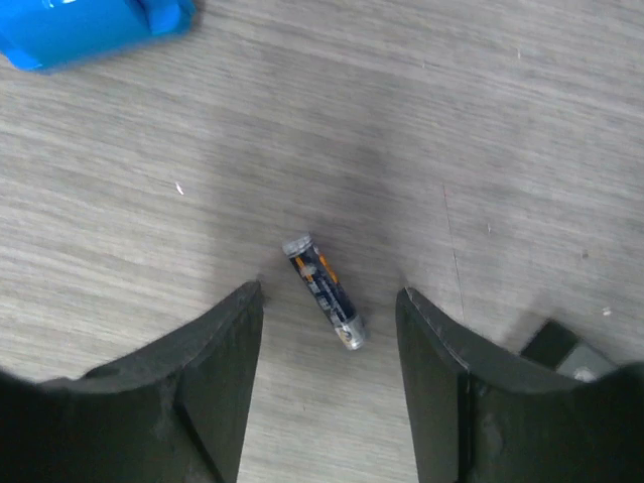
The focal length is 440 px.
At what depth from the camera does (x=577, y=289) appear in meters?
0.150

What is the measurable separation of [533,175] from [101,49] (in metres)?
0.138

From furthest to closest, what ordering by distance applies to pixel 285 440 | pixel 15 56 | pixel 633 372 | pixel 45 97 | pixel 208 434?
pixel 285 440
pixel 45 97
pixel 15 56
pixel 208 434
pixel 633 372

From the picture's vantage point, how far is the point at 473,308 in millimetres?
152

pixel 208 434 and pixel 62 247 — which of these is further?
pixel 62 247

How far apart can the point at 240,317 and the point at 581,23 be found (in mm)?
137

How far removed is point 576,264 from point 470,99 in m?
0.069

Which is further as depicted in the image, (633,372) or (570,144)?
(570,144)

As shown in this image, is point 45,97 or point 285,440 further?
point 285,440

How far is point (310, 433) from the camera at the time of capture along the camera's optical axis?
0.538ft

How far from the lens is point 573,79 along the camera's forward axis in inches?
5.39

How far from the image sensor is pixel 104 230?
0.497 ft

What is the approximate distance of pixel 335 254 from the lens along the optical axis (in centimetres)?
15.1

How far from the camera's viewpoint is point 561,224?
0.478 feet

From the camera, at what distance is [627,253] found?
0.147 meters

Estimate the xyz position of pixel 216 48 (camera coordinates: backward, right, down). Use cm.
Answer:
(-13.9, -3.3, -6.1)

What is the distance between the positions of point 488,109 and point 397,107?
3.0 cm

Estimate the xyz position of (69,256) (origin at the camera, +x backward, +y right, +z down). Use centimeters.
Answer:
(-15.4, -8.8, 0.5)

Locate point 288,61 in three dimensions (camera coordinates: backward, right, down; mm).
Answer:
(-139, -10, -57)

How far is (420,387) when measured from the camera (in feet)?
0.327

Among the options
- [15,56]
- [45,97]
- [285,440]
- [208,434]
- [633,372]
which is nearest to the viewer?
[633,372]

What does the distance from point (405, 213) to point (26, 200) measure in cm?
12.9

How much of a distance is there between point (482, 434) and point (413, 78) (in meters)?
0.112
